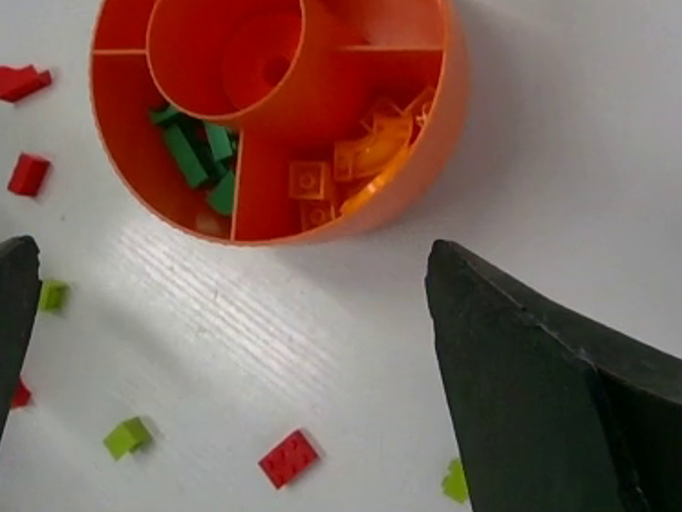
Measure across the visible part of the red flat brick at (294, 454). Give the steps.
True span ≈ 2.8 cm
Edge pixels: (266, 477), (311, 442)
Span in the image = √((311 − 266)² + (477 − 442)²) = 57 px
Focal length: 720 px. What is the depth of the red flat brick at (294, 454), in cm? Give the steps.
Distance = focal length × true span / span in the image = 720 × 2.8 / 57 = 35.4 cm
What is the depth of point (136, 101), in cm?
32.5
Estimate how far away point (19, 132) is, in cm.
43.6
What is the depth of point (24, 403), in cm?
41.2
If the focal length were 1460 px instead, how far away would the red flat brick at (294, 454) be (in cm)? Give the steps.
Distance = focal length × true span / span in the image = 1460 × 2.8 / 57 = 71.7 cm
